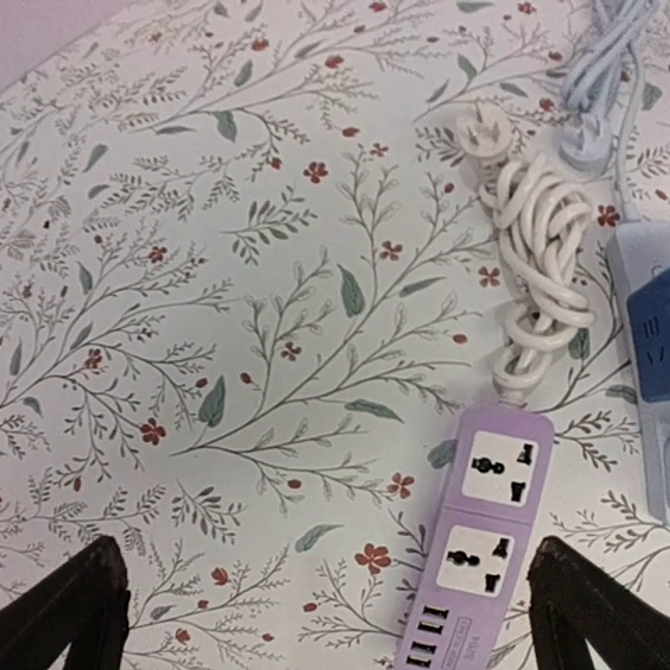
**Question:** In photo terms, if a rope tied to the purple power strip near <503, 454> is pulled leftwards, does the purple power strip near <503, 454> move toward the centre or away from the centre?
**Answer:** Toward the centre.

**Question:** After giving the photo a quarter turn to the right, is the gripper below or above the purple power strip near <503, 454>?
**Answer:** Above.

